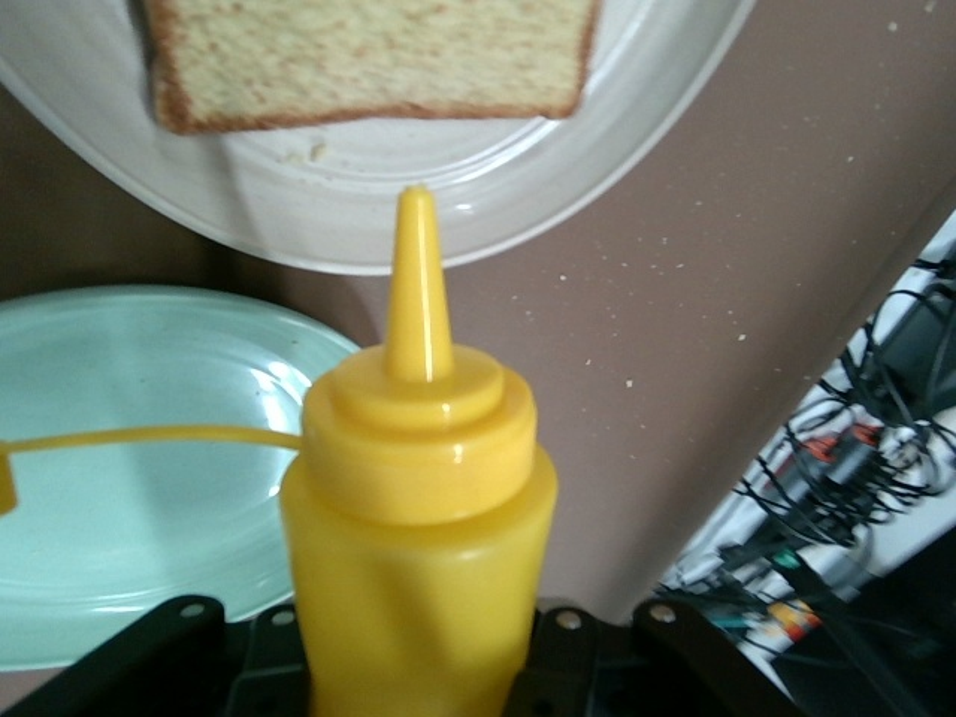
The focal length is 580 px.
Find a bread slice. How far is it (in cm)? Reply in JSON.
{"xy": [244, 63], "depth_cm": 13.4}
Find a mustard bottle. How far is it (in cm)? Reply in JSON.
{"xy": [420, 486], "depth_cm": 8.4}
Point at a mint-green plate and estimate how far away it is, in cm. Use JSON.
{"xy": [117, 529], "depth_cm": 23.4}
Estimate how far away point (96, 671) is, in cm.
9.8
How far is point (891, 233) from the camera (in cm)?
37.2
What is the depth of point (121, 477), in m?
0.218
